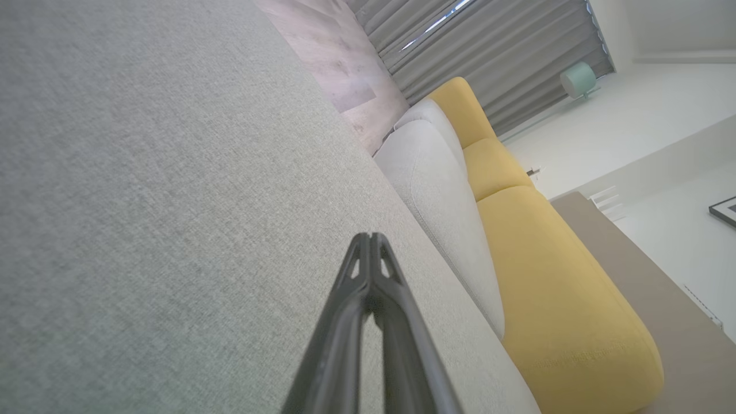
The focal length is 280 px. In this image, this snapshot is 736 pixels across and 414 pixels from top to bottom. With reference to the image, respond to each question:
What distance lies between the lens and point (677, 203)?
58.11 inches

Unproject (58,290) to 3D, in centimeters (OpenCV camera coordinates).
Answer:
(-11.4, 2.6, 9.7)

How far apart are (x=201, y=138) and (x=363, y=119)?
162.6 cm

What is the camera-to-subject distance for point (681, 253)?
1.255 meters

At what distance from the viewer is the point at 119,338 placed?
0.345 ft

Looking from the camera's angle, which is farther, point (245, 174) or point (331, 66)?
point (331, 66)

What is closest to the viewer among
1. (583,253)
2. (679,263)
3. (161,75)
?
(161,75)

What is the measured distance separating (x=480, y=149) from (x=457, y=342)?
7.622 ft

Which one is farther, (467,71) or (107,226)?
(467,71)

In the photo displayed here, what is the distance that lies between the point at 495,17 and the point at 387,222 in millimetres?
3582

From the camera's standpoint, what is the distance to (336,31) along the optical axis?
2.130 meters

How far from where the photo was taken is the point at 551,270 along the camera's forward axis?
0.947m

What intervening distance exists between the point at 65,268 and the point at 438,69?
3698mm

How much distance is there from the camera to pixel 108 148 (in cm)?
12.9

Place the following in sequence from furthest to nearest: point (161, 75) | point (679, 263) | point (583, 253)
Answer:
point (679, 263) → point (583, 253) → point (161, 75)

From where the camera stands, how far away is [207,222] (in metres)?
0.152

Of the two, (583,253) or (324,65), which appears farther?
(324,65)

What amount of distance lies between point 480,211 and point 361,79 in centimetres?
132.5

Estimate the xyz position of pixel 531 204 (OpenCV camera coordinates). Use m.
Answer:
(0.797, -0.072, 1.359)

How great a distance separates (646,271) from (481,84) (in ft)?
9.145

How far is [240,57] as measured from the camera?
0.822ft

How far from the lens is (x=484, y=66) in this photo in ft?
10.215

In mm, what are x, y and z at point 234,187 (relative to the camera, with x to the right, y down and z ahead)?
(-84, -20, 176)
